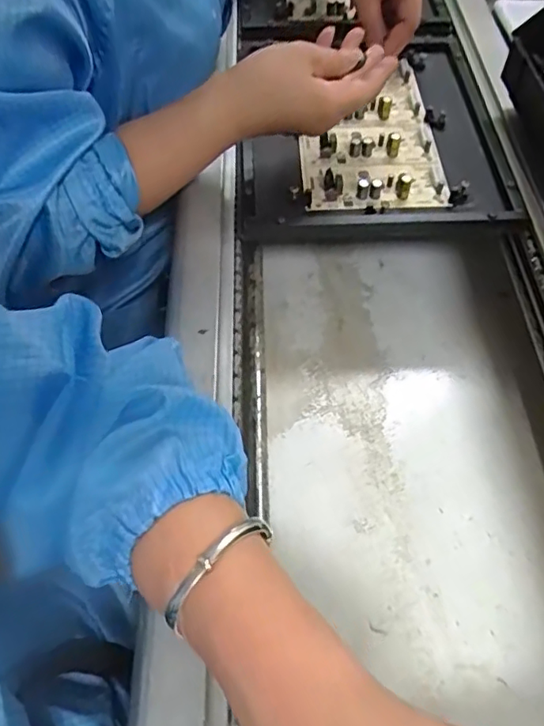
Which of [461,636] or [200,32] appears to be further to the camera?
[200,32]

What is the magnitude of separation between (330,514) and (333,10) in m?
0.576

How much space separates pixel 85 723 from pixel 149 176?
38.1cm

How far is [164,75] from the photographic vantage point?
0.487 m

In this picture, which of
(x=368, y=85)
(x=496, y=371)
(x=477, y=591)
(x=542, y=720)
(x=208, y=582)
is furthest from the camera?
(x=496, y=371)

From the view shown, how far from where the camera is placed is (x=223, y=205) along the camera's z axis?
18.91 inches

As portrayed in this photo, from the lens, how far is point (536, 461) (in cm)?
47.5

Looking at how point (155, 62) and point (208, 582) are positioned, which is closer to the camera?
point (208, 582)

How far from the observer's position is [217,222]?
455mm

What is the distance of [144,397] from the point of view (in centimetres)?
26.8

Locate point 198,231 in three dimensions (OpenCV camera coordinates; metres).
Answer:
(-0.059, -0.105, 0.451)

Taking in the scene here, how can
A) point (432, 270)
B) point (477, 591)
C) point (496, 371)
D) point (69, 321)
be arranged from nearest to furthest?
point (69, 321) < point (477, 591) < point (496, 371) < point (432, 270)

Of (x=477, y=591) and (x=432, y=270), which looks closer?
(x=477, y=591)

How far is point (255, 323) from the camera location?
500 millimetres

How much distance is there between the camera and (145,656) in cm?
28.4

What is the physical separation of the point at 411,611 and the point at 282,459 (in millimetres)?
148

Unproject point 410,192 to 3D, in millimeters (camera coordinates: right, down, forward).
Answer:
(121, -149, 493)

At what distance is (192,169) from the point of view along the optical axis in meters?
0.448

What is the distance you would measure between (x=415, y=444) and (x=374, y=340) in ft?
0.366

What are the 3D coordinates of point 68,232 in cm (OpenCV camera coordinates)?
(-15.0, -9.6, 41.7)

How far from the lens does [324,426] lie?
1.593ft

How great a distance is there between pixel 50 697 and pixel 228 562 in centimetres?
20.7

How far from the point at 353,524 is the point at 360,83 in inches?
13.72
